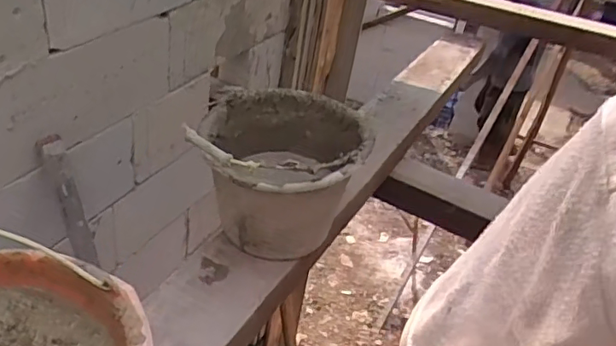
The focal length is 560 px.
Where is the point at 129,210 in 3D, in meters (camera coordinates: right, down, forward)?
(-0.408, 0.084, 1.260)

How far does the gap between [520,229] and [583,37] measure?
5.653 ft

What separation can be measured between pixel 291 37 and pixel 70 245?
904 millimetres

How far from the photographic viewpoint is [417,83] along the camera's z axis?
5.249 ft

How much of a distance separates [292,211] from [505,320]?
0.567 meters

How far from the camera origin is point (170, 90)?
1.242 meters

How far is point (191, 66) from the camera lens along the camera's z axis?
125.7 cm

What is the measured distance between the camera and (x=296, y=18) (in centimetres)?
163.3

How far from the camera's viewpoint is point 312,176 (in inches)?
30.48

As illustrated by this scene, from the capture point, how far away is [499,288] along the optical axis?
28.2cm

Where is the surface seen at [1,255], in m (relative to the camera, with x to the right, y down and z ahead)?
(-0.317, 0.085, 0.566)

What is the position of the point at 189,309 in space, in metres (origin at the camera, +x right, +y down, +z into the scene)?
(-0.173, 0.200, 0.818)

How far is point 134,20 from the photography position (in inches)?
41.02

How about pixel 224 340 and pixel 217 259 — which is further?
pixel 217 259

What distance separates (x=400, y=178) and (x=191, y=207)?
582mm

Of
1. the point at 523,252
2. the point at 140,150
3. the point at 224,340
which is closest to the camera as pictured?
the point at 523,252

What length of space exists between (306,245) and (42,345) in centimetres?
45.5

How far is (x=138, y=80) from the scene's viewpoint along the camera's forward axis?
1.143 metres

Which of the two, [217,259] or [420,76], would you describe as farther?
[420,76]

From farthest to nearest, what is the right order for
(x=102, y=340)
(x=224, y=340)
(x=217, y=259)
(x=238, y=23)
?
(x=238, y=23), (x=217, y=259), (x=224, y=340), (x=102, y=340)

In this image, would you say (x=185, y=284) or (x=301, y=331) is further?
(x=301, y=331)

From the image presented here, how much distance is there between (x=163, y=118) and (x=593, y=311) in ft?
3.683

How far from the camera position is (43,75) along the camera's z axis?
90.7 centimetres
